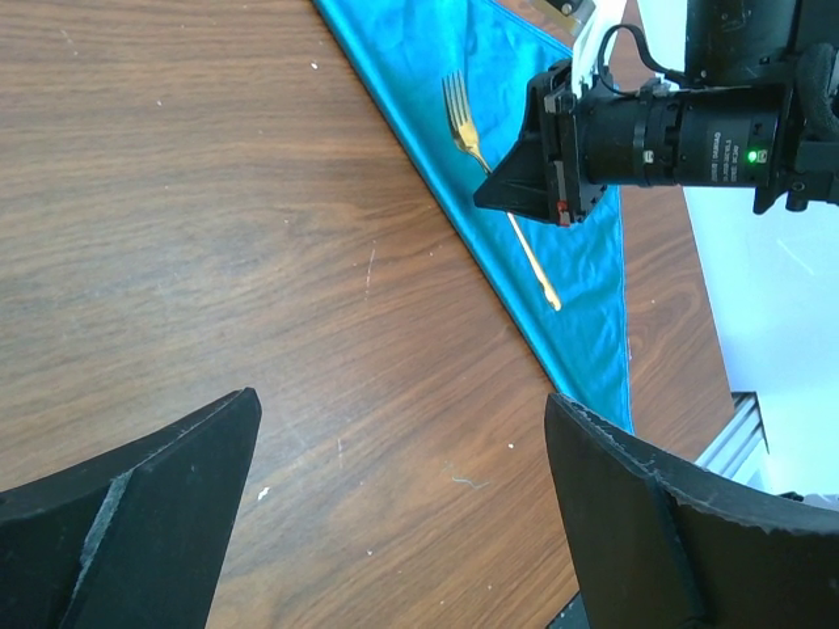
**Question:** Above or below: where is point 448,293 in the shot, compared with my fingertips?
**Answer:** Above

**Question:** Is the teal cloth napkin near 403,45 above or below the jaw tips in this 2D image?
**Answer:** Above

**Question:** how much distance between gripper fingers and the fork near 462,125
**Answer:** ~32.7 cm

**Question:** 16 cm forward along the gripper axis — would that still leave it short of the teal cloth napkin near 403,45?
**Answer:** Yes

